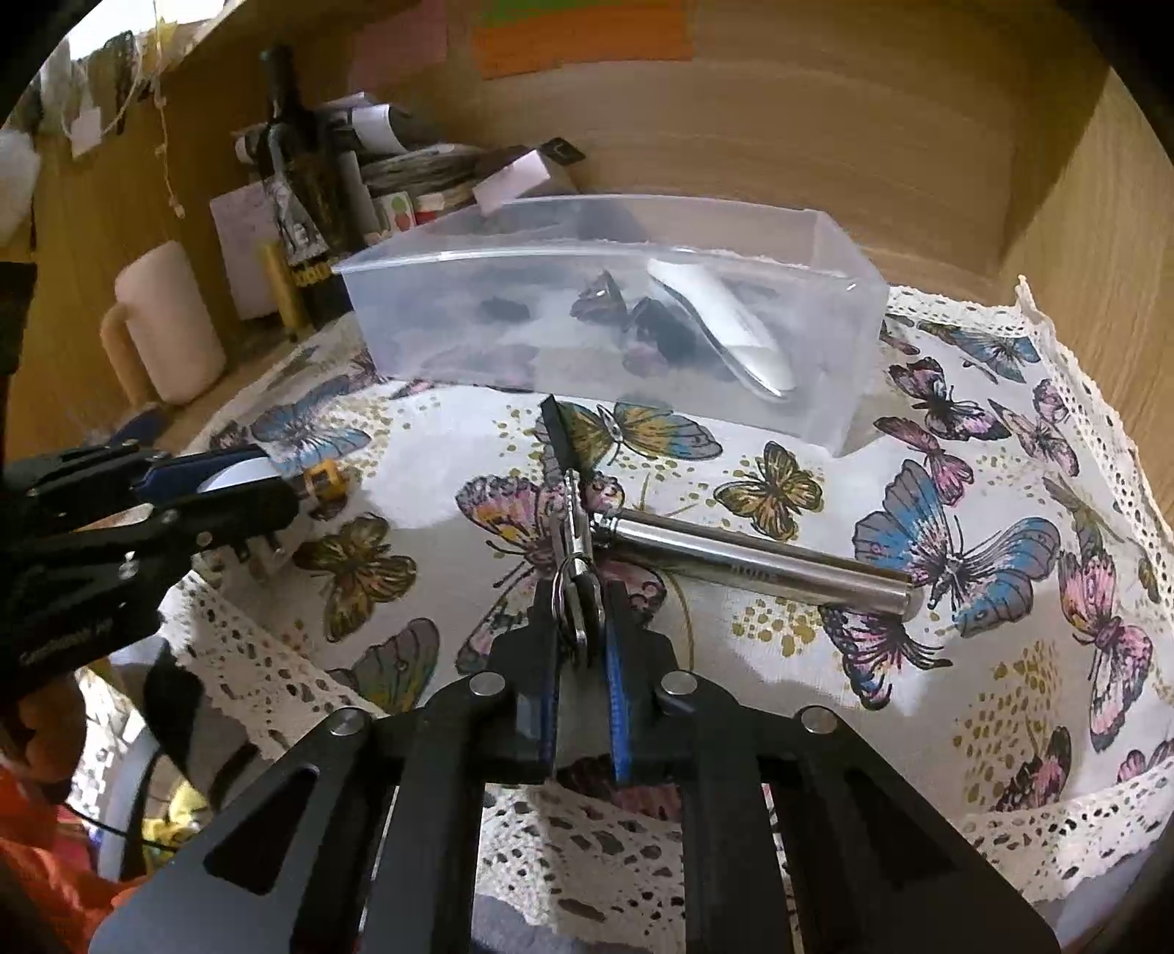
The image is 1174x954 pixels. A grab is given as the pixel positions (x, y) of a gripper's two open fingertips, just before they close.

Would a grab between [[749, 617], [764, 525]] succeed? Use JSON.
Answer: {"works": true}

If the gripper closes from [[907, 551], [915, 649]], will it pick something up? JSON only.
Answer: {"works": false, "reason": "off_balance"}

